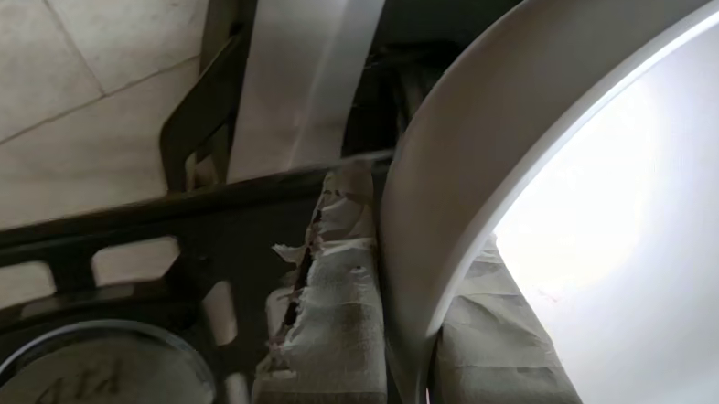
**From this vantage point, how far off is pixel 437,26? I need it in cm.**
Roughly 44.4 centimetres.

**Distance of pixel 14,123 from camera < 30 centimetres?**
No.

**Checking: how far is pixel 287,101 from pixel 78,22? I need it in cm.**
Roughly 27.9 centimetres.

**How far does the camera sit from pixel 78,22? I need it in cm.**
Roughly 57.8 centimetres.

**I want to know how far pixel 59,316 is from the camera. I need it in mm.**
Roughly 214 millimetres.

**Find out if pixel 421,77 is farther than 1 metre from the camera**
No.

